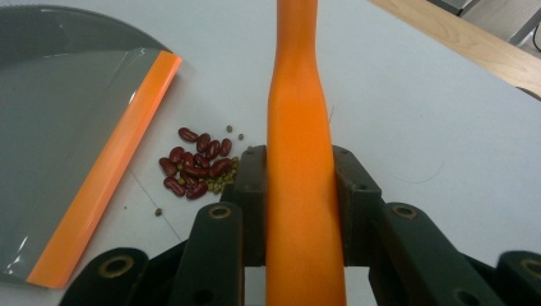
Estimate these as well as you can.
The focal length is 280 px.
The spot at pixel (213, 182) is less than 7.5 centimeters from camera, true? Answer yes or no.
No

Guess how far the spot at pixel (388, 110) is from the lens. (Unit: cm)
Approx. 22.6 centimeters

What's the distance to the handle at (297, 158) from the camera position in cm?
Approx. 9.2 centimeters

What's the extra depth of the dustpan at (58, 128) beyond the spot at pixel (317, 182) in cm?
Approx. 11.2 centimeters

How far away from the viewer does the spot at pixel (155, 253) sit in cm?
Approx. 16.1 centimeters

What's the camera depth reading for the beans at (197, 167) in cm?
Approx. 18.6 centimeters

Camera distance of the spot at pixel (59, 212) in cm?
Approx. 16.9 centimeters

